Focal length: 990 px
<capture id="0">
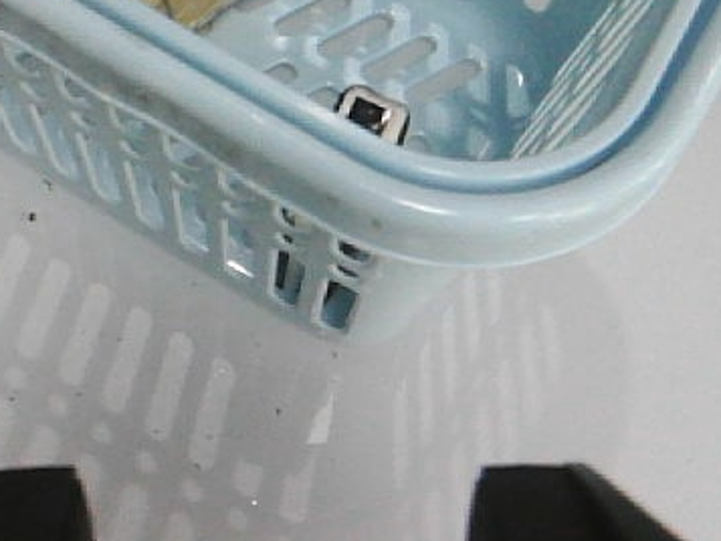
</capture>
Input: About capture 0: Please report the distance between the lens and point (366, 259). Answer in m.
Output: 0.287 metres.
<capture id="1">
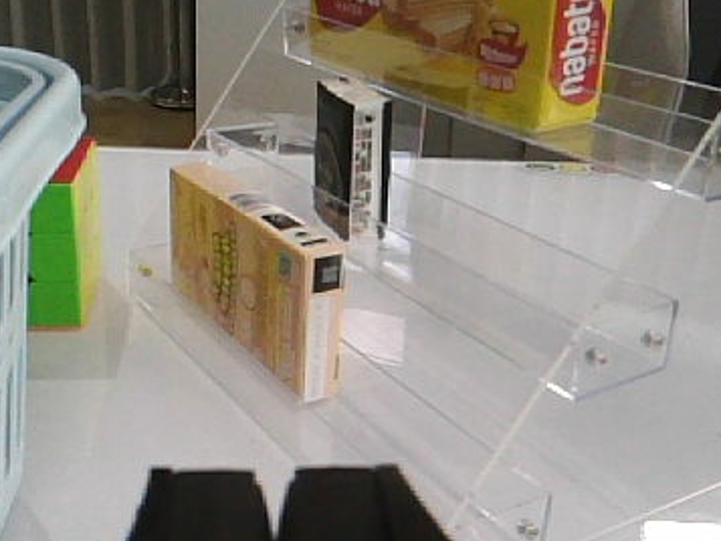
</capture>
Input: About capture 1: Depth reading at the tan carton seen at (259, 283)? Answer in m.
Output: 0.510 metres.
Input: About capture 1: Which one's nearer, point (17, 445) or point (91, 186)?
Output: Point (17, 445).
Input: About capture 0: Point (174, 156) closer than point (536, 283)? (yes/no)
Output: Yes.
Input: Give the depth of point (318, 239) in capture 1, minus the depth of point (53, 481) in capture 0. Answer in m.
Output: 0.382 metres.
